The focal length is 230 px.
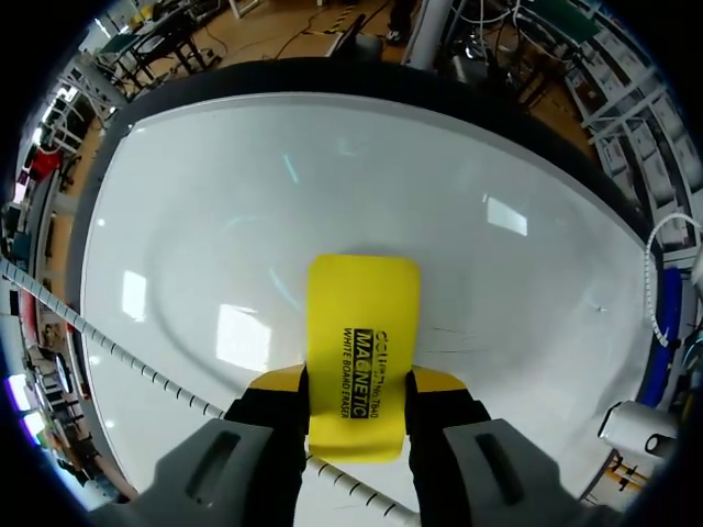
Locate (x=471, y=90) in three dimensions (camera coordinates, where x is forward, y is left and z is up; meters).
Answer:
(0.142, -0.103, 0.160)

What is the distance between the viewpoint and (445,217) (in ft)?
0.422

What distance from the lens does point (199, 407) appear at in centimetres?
11.5

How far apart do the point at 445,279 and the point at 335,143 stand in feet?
0.354

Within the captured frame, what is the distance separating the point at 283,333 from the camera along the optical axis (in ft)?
0.401

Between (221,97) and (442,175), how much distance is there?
201 mm

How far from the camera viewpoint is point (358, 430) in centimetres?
9.2

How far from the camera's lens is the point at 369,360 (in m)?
0.094

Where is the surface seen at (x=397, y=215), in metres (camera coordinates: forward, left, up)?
(0.129, -0.023, 0.030)

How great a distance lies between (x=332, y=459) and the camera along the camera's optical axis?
3.57 inches

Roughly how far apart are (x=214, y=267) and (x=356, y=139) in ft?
0.396

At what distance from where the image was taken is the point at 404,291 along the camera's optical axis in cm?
9.8

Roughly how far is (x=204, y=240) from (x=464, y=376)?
18.5 cm

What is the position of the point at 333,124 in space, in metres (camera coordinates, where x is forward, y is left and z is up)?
(0.134, 0.016, 0.097)

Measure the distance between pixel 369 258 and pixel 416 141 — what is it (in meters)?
0.094

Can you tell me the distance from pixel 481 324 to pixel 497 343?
0.062ft

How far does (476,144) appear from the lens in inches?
5.27

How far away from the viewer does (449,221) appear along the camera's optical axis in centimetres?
12.9
